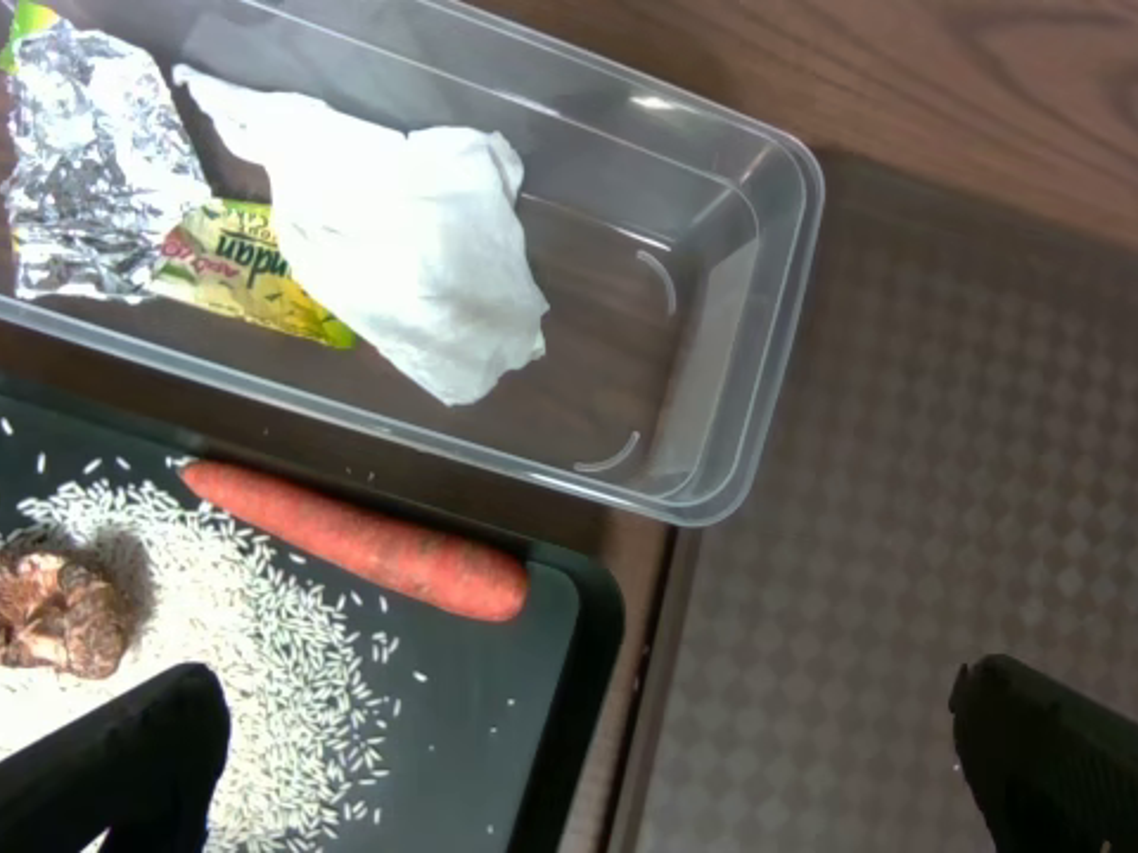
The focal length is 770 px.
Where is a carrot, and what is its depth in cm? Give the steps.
Pixel: (442, 569)
Endpoints: (191, 486), (524, 597)
Size in the image = √((524 - 191)² + (597 - 486)²) = 351 px
True size ≈ 13.0 cm
Depth = focal length × true size / size in the image = 770 × 13.0 / 351 = 28.5 cm
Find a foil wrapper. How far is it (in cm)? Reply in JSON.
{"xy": [105, 186], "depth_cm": 28.1}
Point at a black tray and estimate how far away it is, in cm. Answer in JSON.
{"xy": [480, 792], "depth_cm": 30.2}
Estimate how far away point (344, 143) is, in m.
0.299
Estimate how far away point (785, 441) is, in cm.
34.0
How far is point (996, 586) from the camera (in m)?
0.350
